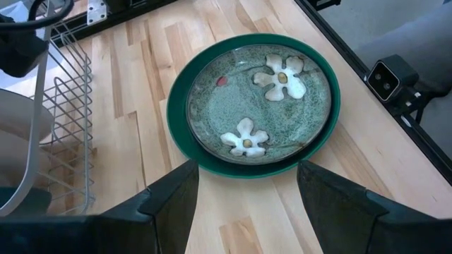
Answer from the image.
Question: How does the dark green dish at 229,169 compare with the silver rack at 63,90 in distance from the camera? Answer closer or farther.
Answer: closer

Question: On screen, is the silver rack at 63,90 positioned down or up compared with the dark green dish at 229,169?
Answer: up

Question: Does the dark green dish at 229,169 come in narrower than 12 cm?
Answer: nope

Question: Keeping the silver rack at 63,90 where it is, which way must the dark green dish at 229,169 be moved to reach it, right or left?
Answer: left

